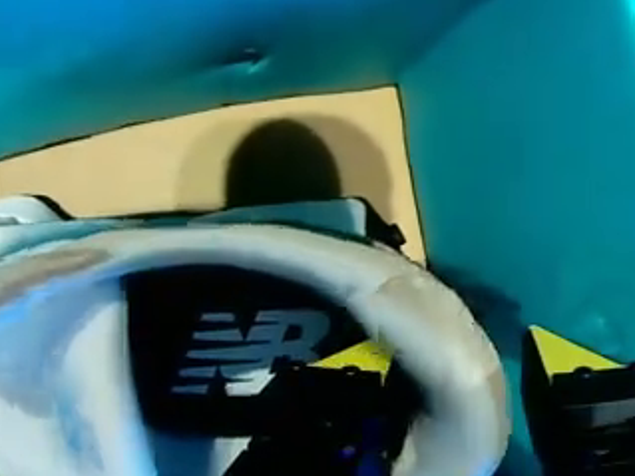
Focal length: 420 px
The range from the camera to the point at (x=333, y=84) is 16.7 cm.
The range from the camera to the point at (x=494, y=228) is 12.6 cm.
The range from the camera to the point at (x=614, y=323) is 8.1 cm.
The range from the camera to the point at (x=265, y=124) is 17.7 cm.
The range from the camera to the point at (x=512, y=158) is 10.7 cm.
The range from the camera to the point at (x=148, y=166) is 17.2 cm.
